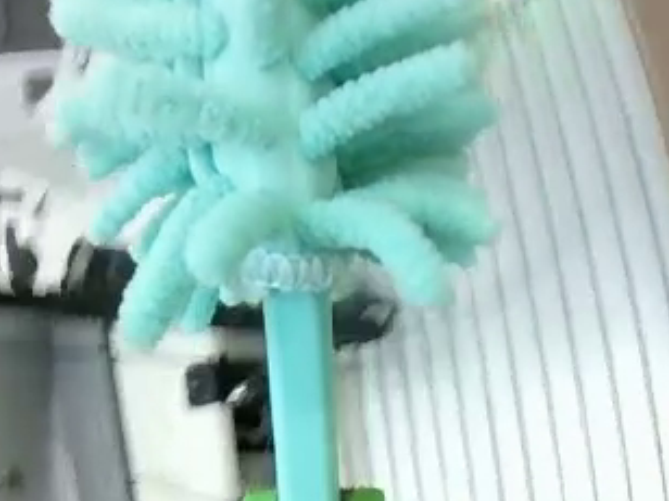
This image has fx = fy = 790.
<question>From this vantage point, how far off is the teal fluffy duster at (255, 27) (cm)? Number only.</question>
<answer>10.0</answer>
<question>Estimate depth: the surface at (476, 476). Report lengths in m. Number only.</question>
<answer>0.658</answer>
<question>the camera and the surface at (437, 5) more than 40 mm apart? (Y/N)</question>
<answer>Y</answer>
